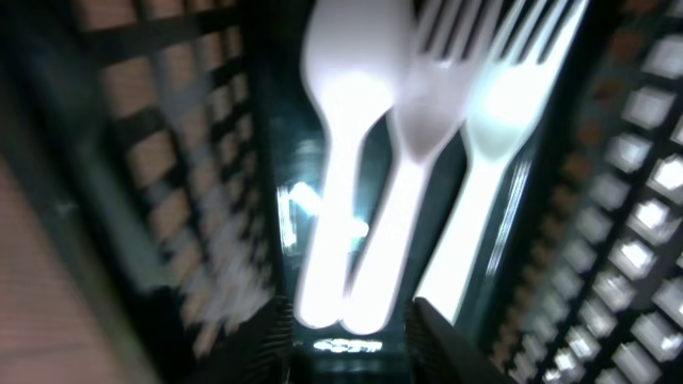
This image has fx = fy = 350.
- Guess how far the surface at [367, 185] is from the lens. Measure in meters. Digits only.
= 0.137
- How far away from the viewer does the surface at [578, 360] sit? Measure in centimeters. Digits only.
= 11.3
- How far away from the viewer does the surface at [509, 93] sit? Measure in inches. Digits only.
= 4.5
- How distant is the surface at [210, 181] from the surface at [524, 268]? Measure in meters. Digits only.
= 0.127
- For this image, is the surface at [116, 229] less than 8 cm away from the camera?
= Yes
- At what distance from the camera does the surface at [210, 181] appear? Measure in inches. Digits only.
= 3.3
